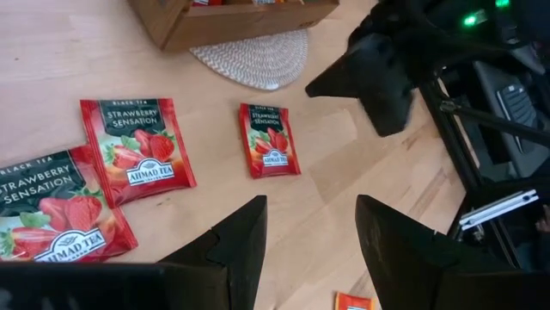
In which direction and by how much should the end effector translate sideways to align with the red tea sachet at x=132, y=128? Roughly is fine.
Left by 12 cm.
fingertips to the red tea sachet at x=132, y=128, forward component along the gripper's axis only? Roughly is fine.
10 cm.
